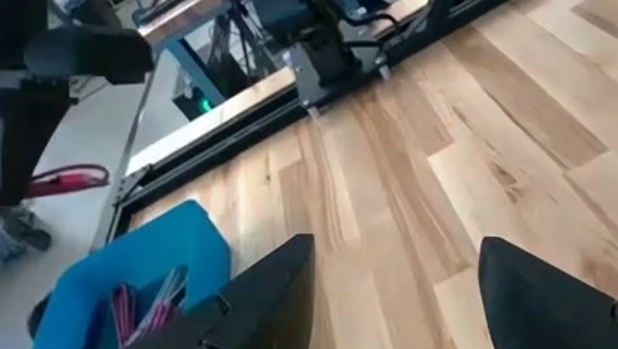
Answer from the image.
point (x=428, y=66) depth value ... 59.5 centimeters
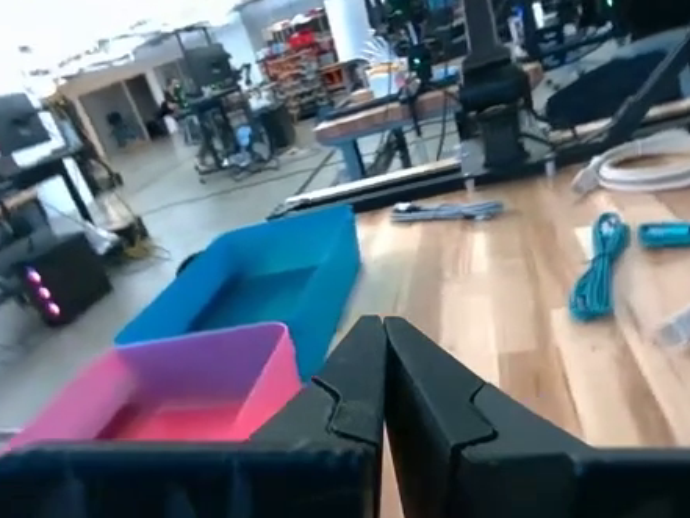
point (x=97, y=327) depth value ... 305.9 centimeters
